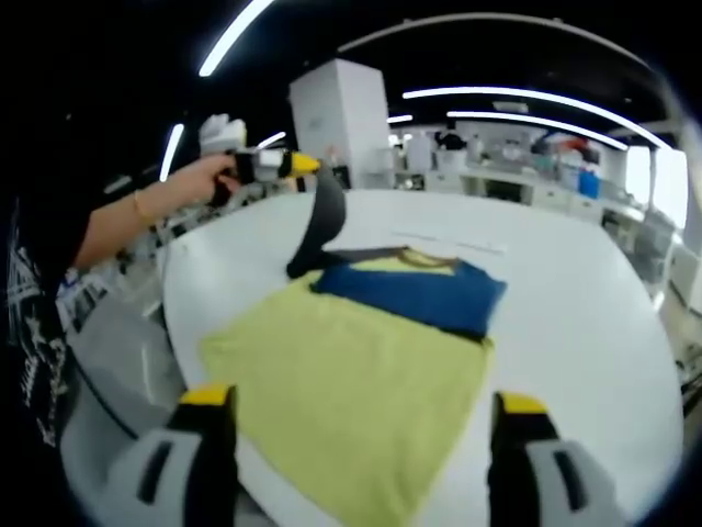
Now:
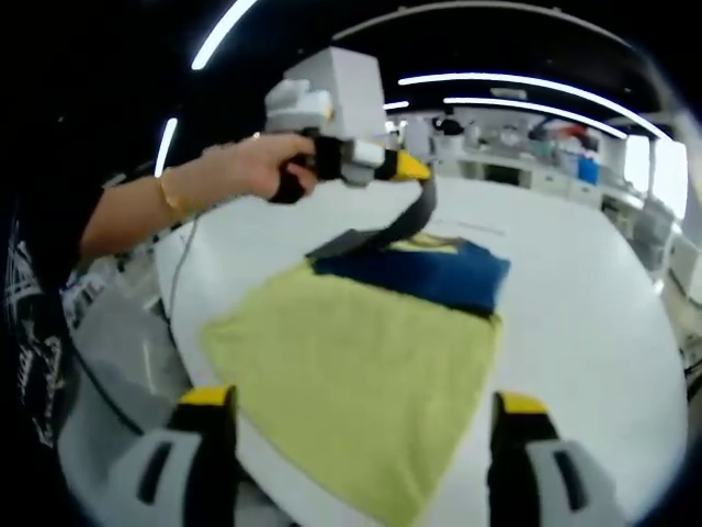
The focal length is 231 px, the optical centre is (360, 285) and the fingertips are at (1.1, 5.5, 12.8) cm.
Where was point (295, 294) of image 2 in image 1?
[292, 311]
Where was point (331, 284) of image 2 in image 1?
[328, 303]
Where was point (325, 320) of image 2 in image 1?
[319, 339]
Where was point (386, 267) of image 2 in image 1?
[383, 287]
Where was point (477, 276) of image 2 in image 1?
[471, 298]
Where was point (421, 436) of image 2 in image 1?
[408, 457]
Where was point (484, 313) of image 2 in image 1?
[476, 337]
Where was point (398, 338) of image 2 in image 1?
[390, 360]
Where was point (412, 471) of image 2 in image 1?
[397, 491]
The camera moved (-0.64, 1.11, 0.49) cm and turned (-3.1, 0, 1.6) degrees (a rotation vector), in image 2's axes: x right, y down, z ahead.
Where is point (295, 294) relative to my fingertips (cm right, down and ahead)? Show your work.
Same point in image 1: (292, 311)
Lens distortion: small
With the camera's turn undone = (292, 311) rotated by (3.1, 0, -1.6) degrees = (293, 300)
Disparity in y = 300 - 294 = 6 px, too small to triangulate
Estimated depth ≈ 34.8 cm
Right of the camera ≈ -10.0 cm
Down from the camera ≈ 1.5 cm
From the fingertips = (right, down, depth) - fingertips = (-10.0, 1.5, 34.8) - (1.1, 5.5, 12.8) = (-11.1, -4.0, 22.0) cm
If I closed now, would that point be between the fingertips? no
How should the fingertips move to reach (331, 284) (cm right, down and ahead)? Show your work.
Same point in image 1: (328, 303)
Lens distortion: small
With the camera's turn undone = (328, 303) rotated by (3.1, 0, -1.6) degrees = (328, 291)
Disparity in y = 291 - 284 = 7 px, too small to triangulate
Estimated depth ≈ 35.5 cm
Right of the camera = (x - centre x) · depth / focal length = (331 - 360) · 35.5 / 231 = -4.5 cm
Down from the camera = (y - centre y) · depth / focal length = (284 - 285) · 35.5 / 231 = -0.2 cm
From the fingertips = (right, down, depth) - fingertips = (-4.5, -0.2, 35.5) - (1.1, 5.5, 12.8) = (-5.6, -5.7, 22.7) cm
If I closed now, would that point be between the fingertips? no
